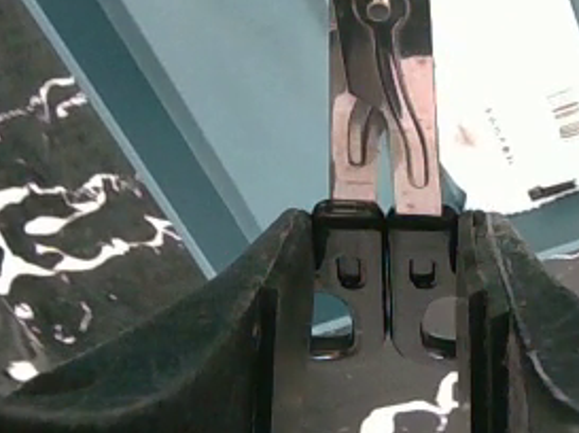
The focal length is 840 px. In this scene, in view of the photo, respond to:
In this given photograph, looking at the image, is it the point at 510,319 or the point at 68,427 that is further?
the point at 510,319

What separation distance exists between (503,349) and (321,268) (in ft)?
0.20

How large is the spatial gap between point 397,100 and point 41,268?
0.763 ft

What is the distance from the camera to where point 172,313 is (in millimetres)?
98

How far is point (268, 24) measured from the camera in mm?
258

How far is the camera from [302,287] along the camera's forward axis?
0.11 meters

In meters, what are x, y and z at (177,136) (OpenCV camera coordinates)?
(-0.036, -0.026, 0.282)

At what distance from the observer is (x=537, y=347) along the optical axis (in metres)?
0.08

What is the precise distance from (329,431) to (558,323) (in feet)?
0.90

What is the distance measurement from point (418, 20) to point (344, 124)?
22 millimetres

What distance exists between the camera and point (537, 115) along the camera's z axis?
0.25 metres

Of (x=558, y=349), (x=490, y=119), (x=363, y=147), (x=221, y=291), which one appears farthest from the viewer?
(x=490, y=119)

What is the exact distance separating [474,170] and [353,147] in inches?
5.58

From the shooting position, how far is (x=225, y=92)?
0.27 meters

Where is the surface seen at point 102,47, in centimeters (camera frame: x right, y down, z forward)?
(-5.5, -5.1, 26.0)

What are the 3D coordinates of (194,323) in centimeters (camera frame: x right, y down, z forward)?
(-1.0, 1.1, 9.3)

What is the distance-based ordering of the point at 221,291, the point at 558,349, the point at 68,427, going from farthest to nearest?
the point at 221,291 → the point at 558,349 → the point at 68,427

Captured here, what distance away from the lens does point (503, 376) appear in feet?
0.25

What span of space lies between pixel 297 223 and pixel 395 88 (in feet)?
0.09

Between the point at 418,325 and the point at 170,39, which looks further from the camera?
the point at 170,39

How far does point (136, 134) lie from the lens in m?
0.26

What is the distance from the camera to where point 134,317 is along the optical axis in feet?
1.10

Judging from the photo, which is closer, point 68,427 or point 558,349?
point 68,427
